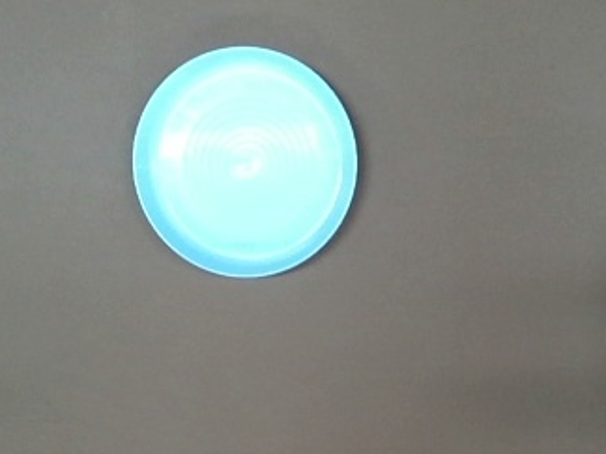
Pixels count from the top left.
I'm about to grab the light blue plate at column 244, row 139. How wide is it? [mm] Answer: Approx. 183 mm
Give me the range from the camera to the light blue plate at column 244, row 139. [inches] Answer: Approx. 23.4 in
